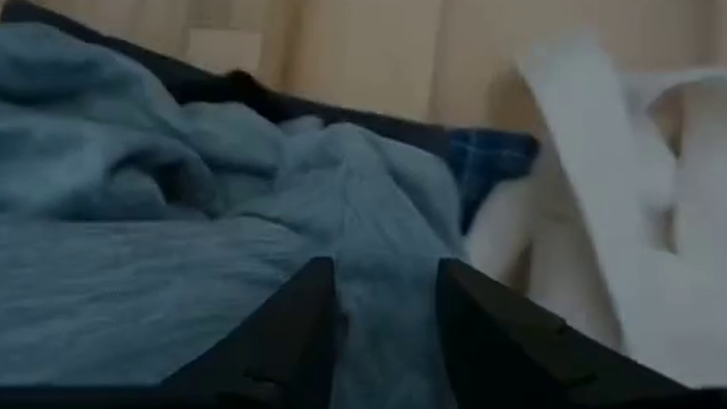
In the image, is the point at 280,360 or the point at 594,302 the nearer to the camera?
the point at 280,360

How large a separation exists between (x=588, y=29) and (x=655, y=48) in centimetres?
3.5

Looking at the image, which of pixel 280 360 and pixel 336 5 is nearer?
pixel 280 360

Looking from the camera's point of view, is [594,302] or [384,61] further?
[384,61]

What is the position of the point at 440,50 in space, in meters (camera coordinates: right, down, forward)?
(0.040, -0.080, 0.270)

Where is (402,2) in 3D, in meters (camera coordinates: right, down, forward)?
(0.020, -0.107, 0.273)

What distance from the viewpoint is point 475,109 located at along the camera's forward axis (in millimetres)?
267

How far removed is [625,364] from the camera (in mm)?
65

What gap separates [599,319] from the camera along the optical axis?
0.219m

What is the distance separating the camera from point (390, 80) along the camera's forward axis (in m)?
0.270

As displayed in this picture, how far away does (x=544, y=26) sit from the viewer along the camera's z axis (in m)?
0.268

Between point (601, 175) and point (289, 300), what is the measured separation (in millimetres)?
166

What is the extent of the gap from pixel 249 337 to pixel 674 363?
21.5 cm

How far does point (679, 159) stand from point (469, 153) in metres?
0.099

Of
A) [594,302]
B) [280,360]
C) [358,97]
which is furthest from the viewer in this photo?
[358,97]

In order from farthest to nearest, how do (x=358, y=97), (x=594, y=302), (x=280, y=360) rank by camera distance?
(x=358, y=97) > (x=594, y=302) > (x=280, y=360)

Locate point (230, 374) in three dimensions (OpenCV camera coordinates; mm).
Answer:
(-16, 20, 61)

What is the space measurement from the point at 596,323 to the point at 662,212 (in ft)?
0.208

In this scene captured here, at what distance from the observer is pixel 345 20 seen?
27.3cm

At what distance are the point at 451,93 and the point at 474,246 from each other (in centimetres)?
8.1

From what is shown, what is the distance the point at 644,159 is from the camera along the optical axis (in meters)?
0.238

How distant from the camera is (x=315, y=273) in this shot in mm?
96

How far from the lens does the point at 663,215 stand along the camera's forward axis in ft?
0.787
